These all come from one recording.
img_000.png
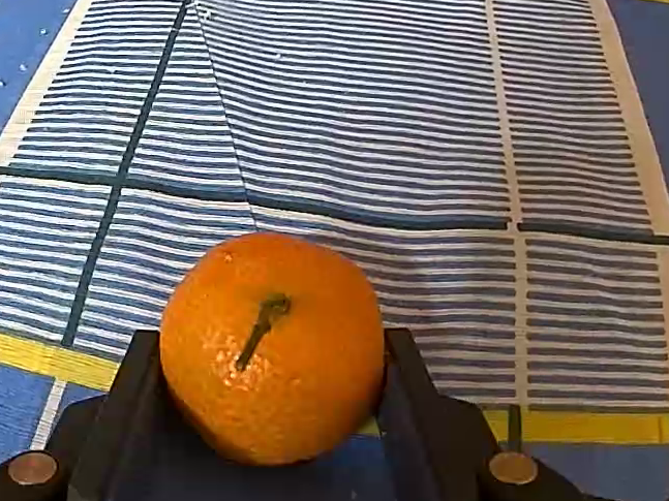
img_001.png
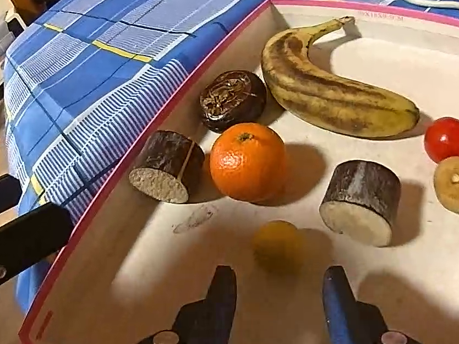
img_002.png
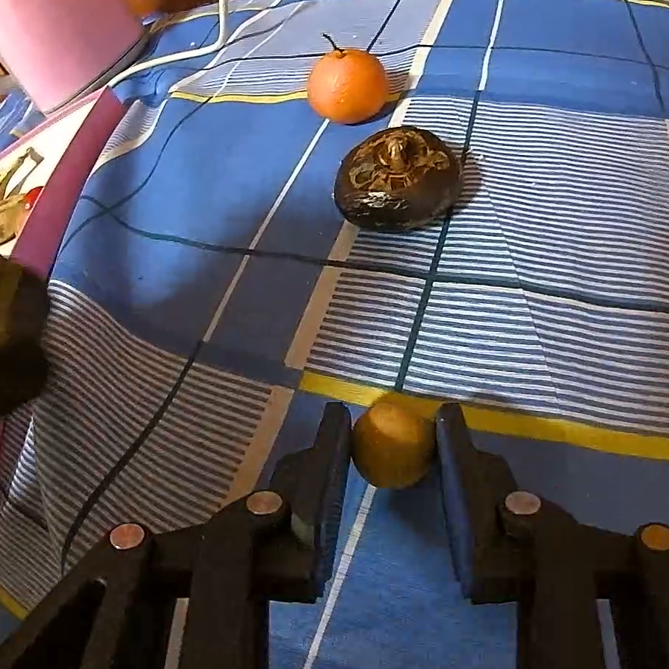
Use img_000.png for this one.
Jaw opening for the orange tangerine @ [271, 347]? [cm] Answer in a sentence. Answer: A gripper closing on the orange tangerine @ [271, 347] needs an opening of about 3.8 centimeters.
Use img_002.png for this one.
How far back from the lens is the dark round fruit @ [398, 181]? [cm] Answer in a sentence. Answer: The camera sees the dark round fruit @ [398, 181] at a depth of 15.5 centimeters.
